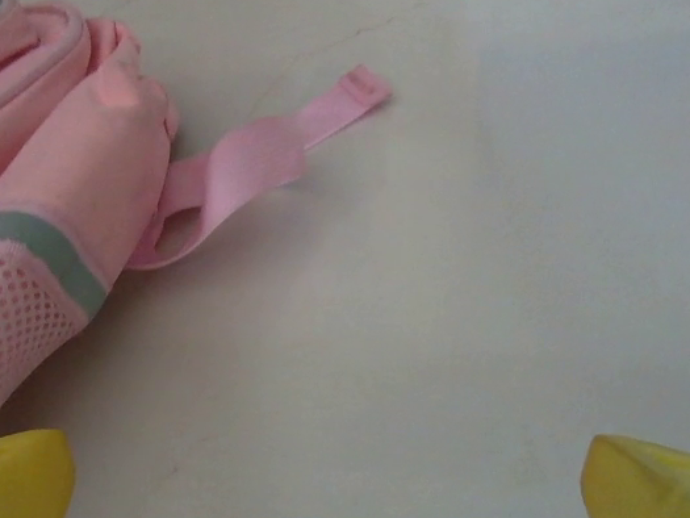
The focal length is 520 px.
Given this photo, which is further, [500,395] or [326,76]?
[326,76]

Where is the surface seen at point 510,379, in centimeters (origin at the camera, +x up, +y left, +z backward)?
(-3.5, -4.9, -15.3)

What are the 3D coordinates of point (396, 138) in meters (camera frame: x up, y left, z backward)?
(0.051, -0.022, -0.224)

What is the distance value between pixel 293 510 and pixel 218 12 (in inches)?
11.62

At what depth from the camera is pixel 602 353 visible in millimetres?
153

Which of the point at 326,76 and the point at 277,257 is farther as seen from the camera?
the point at 326,76

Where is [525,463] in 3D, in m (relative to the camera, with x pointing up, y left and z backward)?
(-0.055, -0.048, -0.138)

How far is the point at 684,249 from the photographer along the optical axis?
0.558 feet

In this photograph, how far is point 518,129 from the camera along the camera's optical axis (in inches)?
8.46

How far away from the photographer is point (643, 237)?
0.574ft

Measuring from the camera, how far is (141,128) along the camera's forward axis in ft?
0.563

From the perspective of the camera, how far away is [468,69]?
0.244 metres

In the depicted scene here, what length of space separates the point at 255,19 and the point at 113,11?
11.8 centimetres

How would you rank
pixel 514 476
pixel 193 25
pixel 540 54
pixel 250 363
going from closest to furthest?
pixel 514 476
pixel 250 363
pixel 540 54
pixel 193 25

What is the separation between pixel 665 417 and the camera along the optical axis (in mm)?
140

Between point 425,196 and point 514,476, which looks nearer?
point 514,476

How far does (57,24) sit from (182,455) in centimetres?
16.9

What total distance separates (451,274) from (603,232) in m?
0.054

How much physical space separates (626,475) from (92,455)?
5.74 inches

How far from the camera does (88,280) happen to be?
0.492ft

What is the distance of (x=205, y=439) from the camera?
0.153 metres

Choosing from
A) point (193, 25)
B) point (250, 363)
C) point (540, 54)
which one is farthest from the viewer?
point (193, 25)

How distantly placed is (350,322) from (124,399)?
0.261 ft
